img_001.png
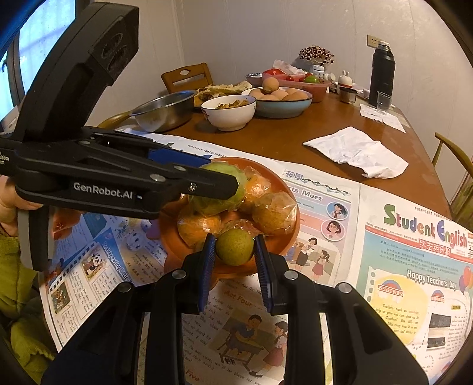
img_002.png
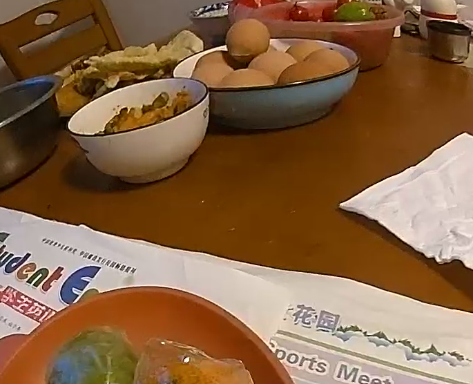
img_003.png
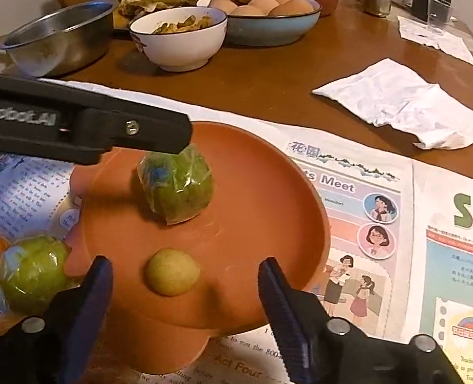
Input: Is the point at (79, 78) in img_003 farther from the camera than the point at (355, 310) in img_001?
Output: yes
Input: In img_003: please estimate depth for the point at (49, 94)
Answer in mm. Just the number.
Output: 68
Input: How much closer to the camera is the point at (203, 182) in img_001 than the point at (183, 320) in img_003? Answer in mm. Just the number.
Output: 36
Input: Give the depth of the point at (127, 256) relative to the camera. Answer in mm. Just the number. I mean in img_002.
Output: 248
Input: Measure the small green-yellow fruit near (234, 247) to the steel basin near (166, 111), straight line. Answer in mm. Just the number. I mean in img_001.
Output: 364
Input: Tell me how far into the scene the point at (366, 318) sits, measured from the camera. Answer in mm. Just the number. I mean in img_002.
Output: 193
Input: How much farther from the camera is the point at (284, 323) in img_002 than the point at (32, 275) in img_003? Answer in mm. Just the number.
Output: 63
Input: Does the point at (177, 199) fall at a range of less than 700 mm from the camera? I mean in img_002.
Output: yes
